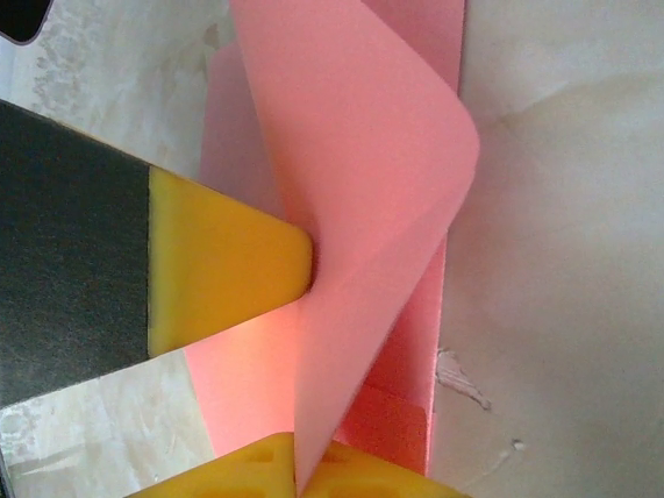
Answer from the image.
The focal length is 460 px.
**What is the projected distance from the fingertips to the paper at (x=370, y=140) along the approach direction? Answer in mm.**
Roughly 26 millimetres.

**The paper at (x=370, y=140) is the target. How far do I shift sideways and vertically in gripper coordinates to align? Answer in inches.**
Right: 0.6 inches / up: 2.3 inches.

